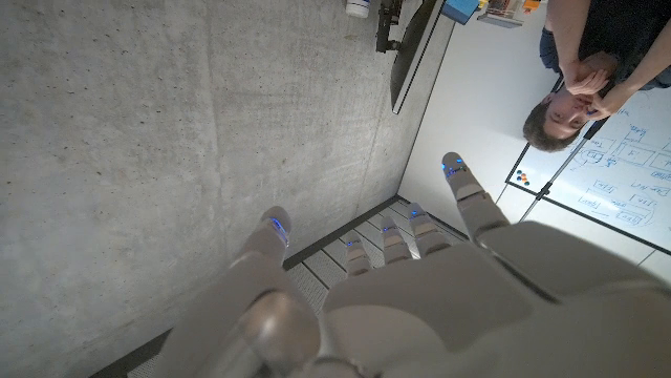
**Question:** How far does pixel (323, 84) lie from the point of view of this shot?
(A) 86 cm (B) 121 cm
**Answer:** B

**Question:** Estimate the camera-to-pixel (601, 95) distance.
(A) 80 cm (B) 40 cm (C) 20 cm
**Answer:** A

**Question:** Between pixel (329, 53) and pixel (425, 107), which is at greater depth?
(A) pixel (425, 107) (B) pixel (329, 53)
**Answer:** A

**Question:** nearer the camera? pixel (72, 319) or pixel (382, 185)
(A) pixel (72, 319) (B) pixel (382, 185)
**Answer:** A

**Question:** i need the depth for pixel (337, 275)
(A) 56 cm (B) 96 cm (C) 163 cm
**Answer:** C

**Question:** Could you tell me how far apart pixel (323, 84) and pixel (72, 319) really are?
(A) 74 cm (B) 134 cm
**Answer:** B

